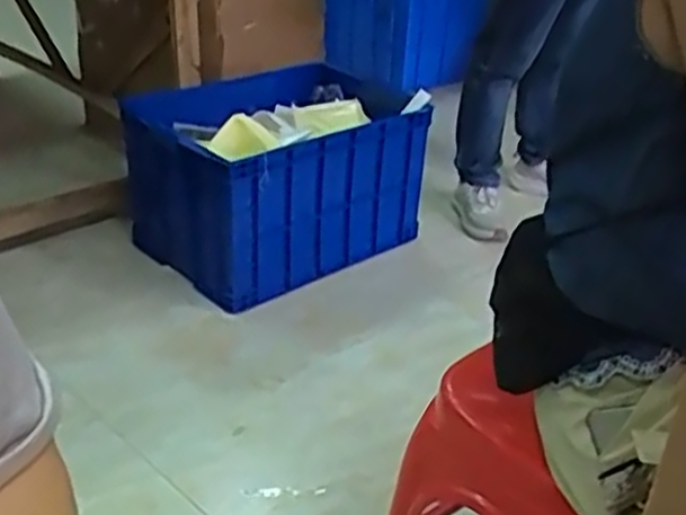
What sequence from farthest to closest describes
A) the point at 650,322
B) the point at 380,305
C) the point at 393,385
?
the point at 380,305, the point at 393,385, the point at 650,322

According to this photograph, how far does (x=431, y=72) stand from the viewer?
229.2 centimetres

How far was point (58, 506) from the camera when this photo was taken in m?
0.35

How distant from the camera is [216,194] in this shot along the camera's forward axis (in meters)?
1.65

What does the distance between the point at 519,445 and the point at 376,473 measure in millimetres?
618

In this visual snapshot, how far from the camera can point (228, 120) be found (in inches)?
68.91

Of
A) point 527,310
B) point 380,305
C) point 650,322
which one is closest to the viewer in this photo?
point 650,322

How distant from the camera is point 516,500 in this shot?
0.85 meters

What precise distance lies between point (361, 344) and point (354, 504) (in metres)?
0.41

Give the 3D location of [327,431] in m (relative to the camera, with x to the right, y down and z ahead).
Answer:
(-0.029, 0.315, 1.534)

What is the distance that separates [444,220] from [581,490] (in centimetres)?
139.6

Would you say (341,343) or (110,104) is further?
(110,104)

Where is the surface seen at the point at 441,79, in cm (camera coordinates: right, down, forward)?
(26.1, -47.1, 226.6)

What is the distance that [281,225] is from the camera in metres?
1.70

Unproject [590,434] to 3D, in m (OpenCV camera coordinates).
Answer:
(0.215, 0.153, 0.720)

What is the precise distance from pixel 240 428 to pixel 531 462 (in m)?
0.79

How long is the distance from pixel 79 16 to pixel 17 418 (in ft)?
6.59

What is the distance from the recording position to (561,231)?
73.0 centimetres

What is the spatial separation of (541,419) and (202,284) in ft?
3.61

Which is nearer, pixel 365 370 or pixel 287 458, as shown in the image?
pixel 287 458

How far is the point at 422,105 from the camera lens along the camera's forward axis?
180.6 cm

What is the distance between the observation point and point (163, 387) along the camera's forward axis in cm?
160.3
